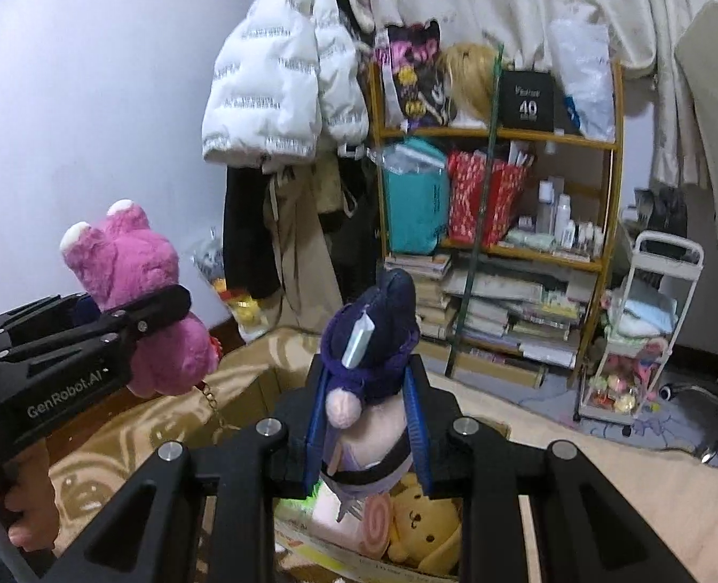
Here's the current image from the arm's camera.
Prompt: Tell me the distance between the camera and the yellow plush.
Response: It's roughly 21.6cm from the lens.

Prompt: The point at 323,253 is how far from the point at 146,108?
Response: Approximately 81.6cm.

Prompt: Locate a wooden shelf with one point.
Response: 602,257

Prompt: Say whether the purple plush doll is located less than 20cm from the camera that shot this.
Response: yes

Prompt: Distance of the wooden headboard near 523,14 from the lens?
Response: I'd need a view that shows the wooden headboard, and this one doesn't.

Prompt: Give me the depth of the pink swirl roll.
Response: 20.9cm or so.

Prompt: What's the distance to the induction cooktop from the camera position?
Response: No induction cooktop in view, so I can't say.

Prompt: What is the distance between the camera and the point at 110,438?
Response: About 35.5cm.

